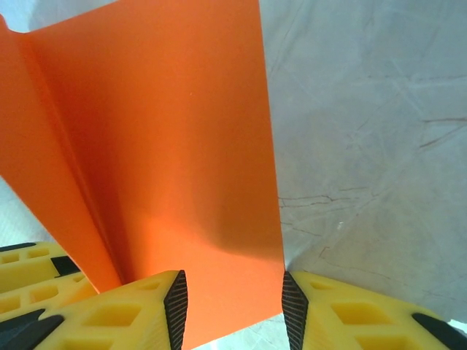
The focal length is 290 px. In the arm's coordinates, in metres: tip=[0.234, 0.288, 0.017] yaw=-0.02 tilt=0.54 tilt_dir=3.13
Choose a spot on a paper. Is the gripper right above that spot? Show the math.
Paper: at (161, 146)
Going straight down, the gripper lands at: (246, 268)
Offset right in the picture ≈ -0.031 m
Offset up in the picture ≈ 0.039 m
Picture right, in the arm's axes = (cos(yaw), sin(yaw)) = (cos(-0.02), sin(-0.02)) = (1.000, -0.020)
Picture up, in the arm's axes = (-sin(yaw), cos(yaw)) = (0.020, 1.000)
Move = offset right * picture right + offset up * picture up = -0.031 * (1.000, -0.020) + 0.039 * (0.020, 1.000) = (-0.030, 0.040) m
New position = tip + move = (0.234, 0.288) + (-0.030, 0.040) = (0.204, 0.328) m
Length of the move = sqrt((-0.030)^2 + 0.040^2) = 0.050 m
Lined up (within 0.02 m)? 0.050 >= 0.02, so no
